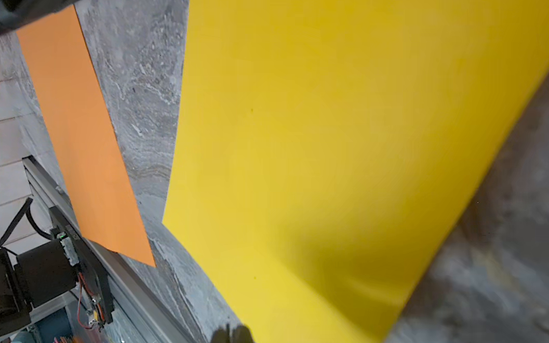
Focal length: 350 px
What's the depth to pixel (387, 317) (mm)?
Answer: 103 millimetres.
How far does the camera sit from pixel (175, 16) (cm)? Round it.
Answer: 13 centimetres.
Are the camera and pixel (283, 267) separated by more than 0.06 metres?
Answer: Yep.
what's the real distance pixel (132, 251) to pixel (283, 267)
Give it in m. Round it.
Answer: 0.17 metres.
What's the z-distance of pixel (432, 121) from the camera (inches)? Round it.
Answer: 3 inches.
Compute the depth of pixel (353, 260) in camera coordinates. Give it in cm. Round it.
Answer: 11 centimetres.
